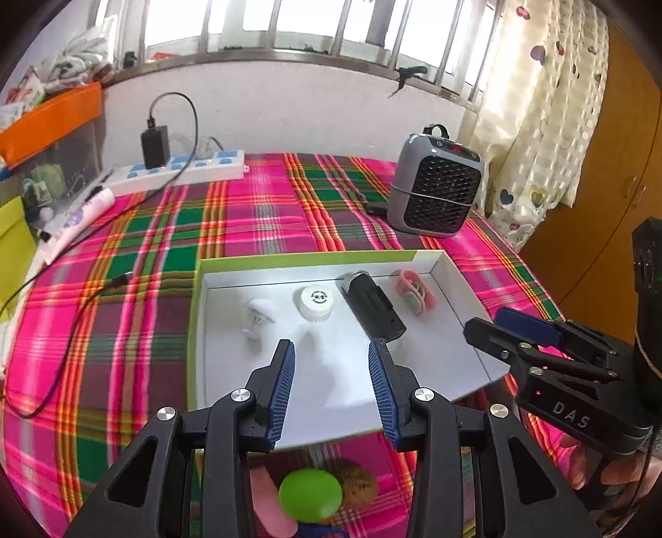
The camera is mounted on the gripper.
Which is nearest the camera out of the pink clip near x=416, y=290 and the small white plug near x=259, y=317? Answer: small white plug
For this image, determine the depth of the white tray near x=451, y=286. Use inches. Just the number. Answer: 9.6
What is the distance between the camera and the power strip near x=182, y=172? Use inches. Just the number. Answer: 12.4
Find the depth of the green disc near x=310, y=495. Use inches. Just the number. Answer: 3.9
Distance, point x=190, y=418 to the green disc near x=310, y=495? Use inches. Just the number. Answer: 3.2
I want the one farther from the camera, the white round cap near x=317, y=302 or point x=190, y=418. Answer: white round cap near x=317, y=302
I want to know how far point x=413, y=238 is from the camera. Use inches. Just the number. Answer: 12.6
Verify: point x=133, y=351 has smaller depth from the camera than point x=306, y=238. True or false? Answer: True
